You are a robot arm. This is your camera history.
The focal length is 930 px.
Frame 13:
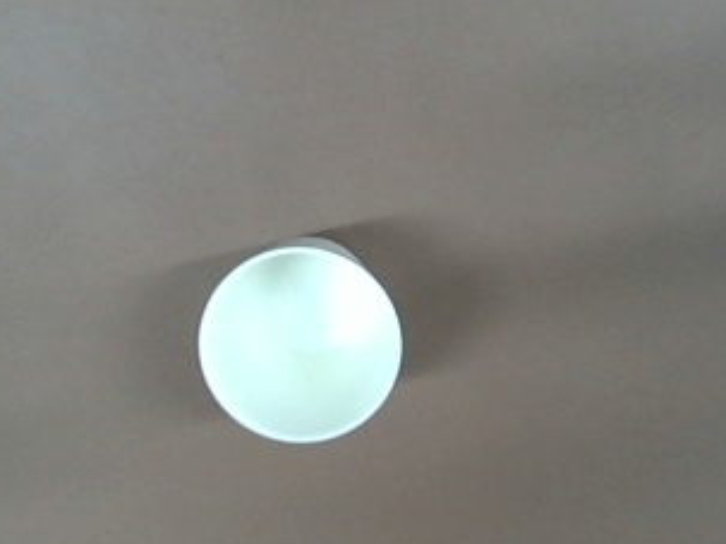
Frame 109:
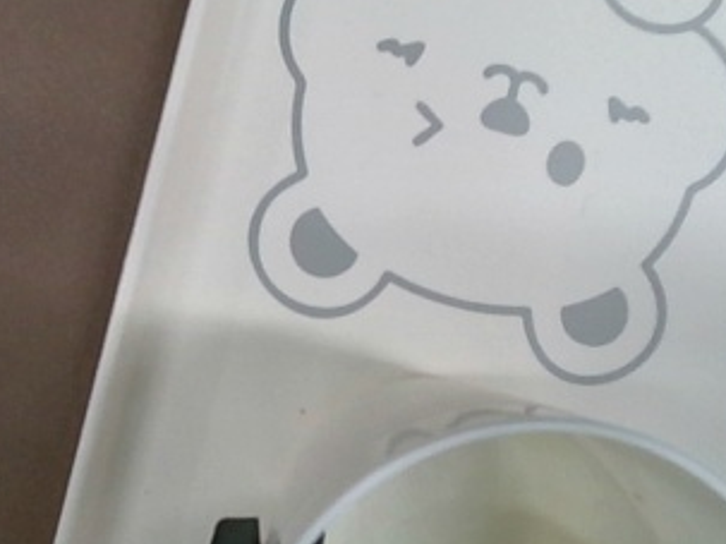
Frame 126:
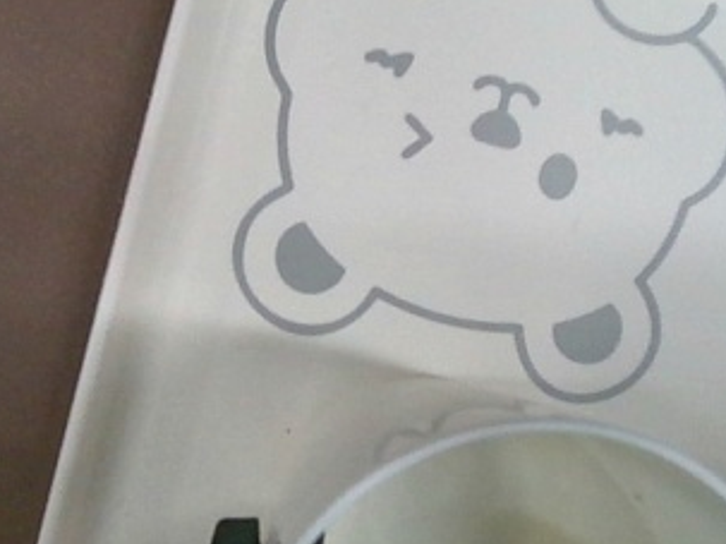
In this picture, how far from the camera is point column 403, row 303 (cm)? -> 19.8 cm
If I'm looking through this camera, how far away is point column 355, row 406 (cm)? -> 19.7 cm
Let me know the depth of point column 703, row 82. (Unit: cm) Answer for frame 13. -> 41.8 cm
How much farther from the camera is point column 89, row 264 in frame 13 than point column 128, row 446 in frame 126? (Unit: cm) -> 23.8 cm
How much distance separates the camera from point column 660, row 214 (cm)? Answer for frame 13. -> 42.9 cm
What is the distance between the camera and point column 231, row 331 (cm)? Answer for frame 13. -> 37.7 cm
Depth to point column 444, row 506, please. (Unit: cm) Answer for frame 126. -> 20.1 cm
